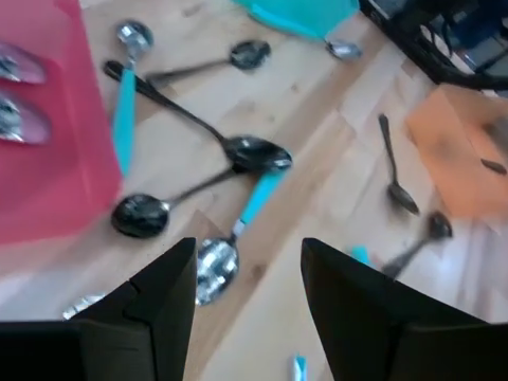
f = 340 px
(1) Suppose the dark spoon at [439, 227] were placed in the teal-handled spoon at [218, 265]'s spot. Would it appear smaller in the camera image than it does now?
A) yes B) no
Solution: B
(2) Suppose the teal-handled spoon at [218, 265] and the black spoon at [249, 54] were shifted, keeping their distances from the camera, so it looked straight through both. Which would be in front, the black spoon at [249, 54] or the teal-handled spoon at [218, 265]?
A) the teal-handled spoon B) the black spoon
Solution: A
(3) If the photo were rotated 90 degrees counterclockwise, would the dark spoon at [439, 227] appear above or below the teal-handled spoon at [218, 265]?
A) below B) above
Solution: B
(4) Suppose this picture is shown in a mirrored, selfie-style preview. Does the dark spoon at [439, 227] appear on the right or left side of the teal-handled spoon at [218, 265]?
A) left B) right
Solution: A
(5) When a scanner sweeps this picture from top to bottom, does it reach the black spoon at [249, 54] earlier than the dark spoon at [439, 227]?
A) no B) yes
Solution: B
